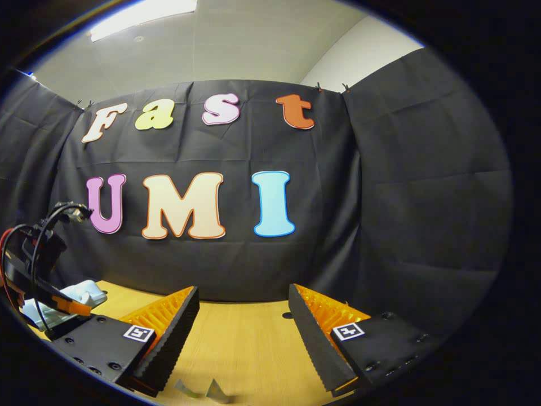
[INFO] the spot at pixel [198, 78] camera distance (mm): 1590
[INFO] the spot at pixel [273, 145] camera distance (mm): 788
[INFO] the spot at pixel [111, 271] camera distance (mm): 541
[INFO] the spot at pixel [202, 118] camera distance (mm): 741
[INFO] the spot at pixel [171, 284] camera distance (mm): 615
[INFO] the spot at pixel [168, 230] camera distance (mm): 638
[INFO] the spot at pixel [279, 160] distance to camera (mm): 781
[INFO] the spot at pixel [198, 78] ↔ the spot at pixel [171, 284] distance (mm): 2411
